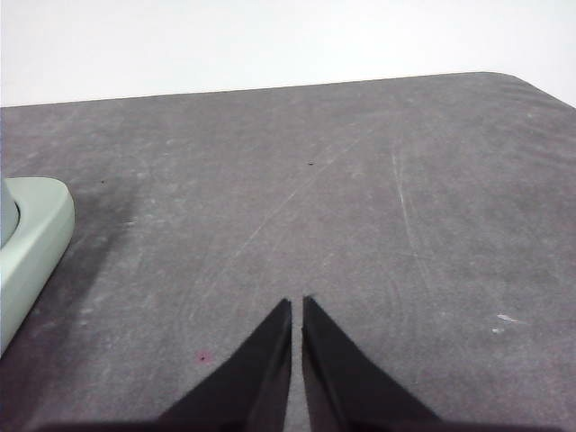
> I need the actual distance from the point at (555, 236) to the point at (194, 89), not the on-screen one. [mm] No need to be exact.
approx 569 millimetres
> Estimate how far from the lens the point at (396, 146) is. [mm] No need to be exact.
Roughly 489 millimetres from the viewpoint.
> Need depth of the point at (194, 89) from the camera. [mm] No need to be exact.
The camera is 688 millimetres from the point at (194, 89).
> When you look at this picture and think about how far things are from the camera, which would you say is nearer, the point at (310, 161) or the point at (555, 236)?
It's the point at (555, 236).
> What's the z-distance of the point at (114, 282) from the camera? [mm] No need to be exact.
Roughly 310 millimetres.
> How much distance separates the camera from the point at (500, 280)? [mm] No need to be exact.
Maybe 296 millimetres.
